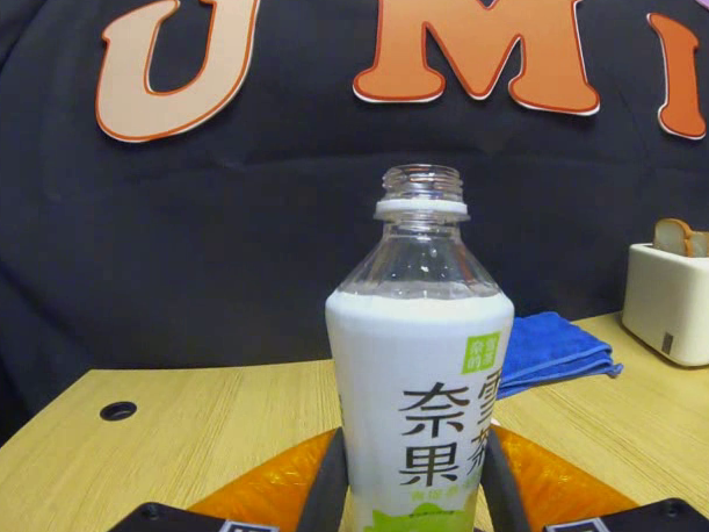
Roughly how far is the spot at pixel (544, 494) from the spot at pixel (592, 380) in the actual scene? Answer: 36.7 cm
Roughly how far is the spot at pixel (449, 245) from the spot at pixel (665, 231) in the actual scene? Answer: 52.6 cm
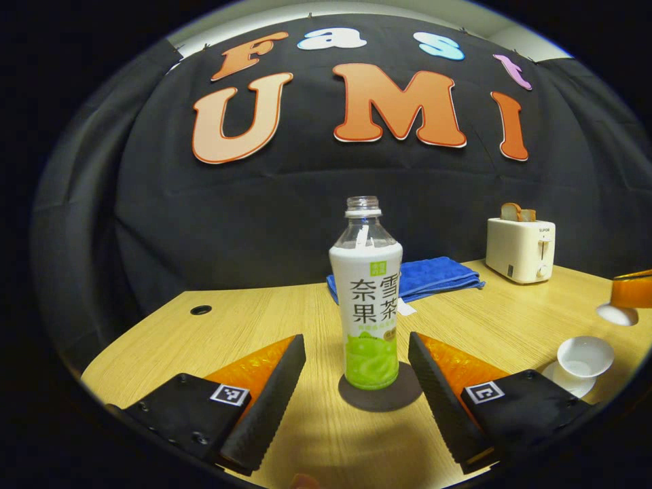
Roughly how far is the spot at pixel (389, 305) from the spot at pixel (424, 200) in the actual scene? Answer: 44.2 cm
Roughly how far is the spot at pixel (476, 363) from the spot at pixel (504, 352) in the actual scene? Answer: 19.1 cm
